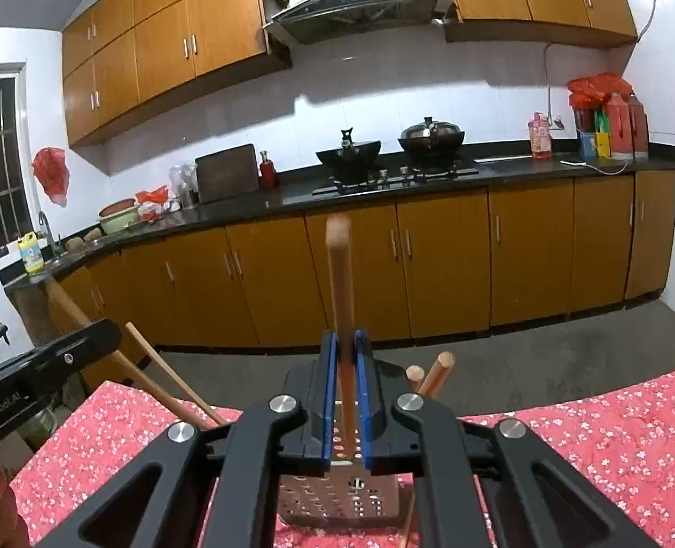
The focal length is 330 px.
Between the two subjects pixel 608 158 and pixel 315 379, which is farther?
pixel 608 158

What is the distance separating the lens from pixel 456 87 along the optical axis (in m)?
1.478

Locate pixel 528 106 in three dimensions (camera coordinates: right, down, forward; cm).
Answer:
(106.2, -91.8, 142.9)

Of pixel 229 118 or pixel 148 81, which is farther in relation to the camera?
pixel 229 118

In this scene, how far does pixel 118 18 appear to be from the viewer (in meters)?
1.200

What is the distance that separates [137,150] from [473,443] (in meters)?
2.518

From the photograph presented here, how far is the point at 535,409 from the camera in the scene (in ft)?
1.134

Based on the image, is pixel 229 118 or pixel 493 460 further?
pixel 229 118

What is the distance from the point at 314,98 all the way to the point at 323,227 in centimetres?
83.1

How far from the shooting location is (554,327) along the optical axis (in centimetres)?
134.9

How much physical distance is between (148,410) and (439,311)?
48.36 inches

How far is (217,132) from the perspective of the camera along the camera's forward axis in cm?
178.3

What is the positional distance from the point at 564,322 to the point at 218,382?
174.4 centimetres

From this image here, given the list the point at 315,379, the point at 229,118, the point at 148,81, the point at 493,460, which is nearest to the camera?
the point at 493,460

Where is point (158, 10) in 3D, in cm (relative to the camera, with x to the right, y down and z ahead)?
(-101.4, -143.1, 117.4)

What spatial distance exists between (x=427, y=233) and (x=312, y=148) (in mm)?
869

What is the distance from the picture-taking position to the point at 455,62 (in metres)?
1.422

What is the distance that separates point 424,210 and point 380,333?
0.606m

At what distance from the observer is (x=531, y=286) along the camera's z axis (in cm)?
128.8

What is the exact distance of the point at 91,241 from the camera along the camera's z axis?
5.581 ft

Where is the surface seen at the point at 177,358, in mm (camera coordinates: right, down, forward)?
(-950, 512, 1749)

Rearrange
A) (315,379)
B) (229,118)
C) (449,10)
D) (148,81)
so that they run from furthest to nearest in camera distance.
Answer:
(229,118) > (148,81) > (449,10) > (315,379)

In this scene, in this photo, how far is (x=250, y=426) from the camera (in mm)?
71
